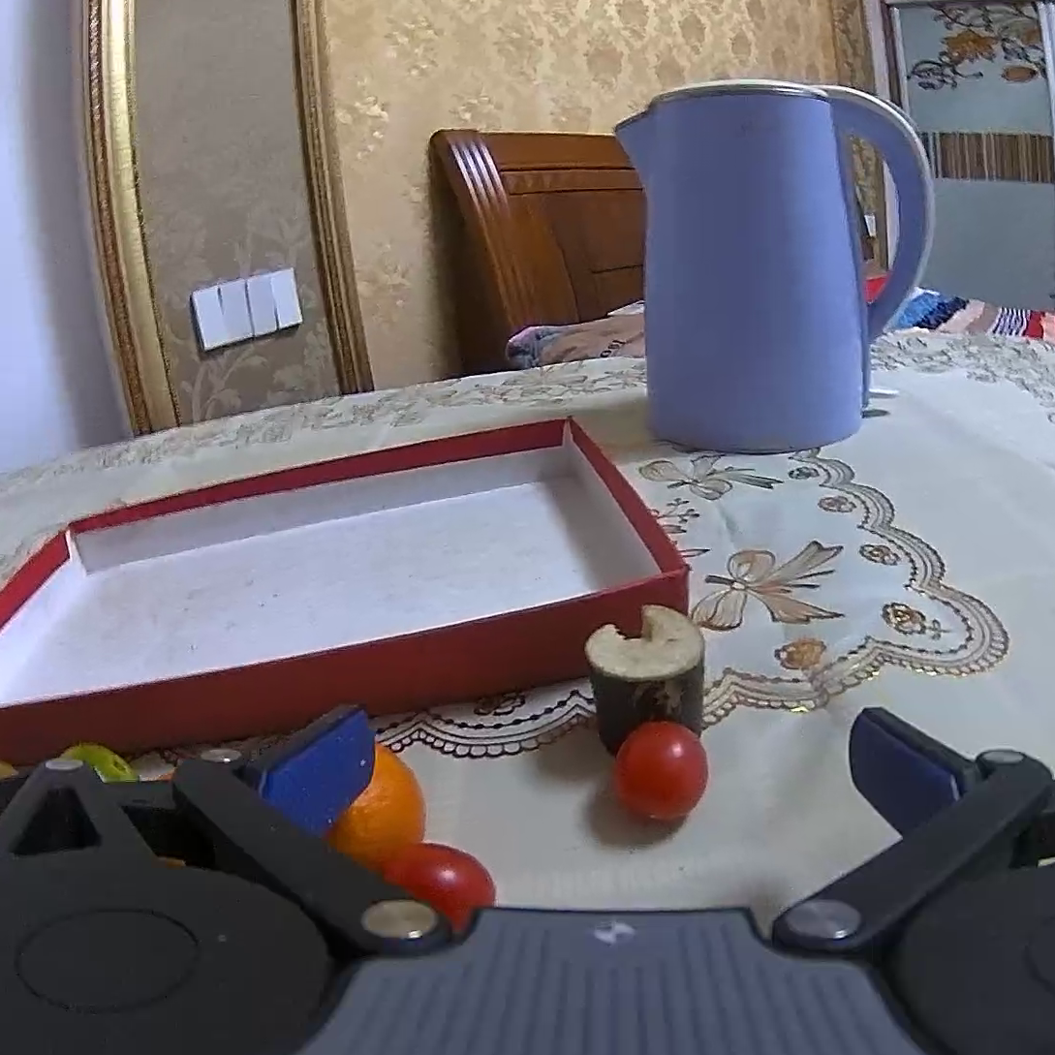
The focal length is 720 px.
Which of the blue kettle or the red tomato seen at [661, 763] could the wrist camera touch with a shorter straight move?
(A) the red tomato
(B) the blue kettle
A
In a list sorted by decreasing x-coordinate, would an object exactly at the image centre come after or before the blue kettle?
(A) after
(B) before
A
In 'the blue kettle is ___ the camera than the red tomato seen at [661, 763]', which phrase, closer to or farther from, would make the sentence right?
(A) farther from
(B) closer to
A
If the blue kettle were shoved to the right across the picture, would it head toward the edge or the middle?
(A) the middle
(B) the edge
B
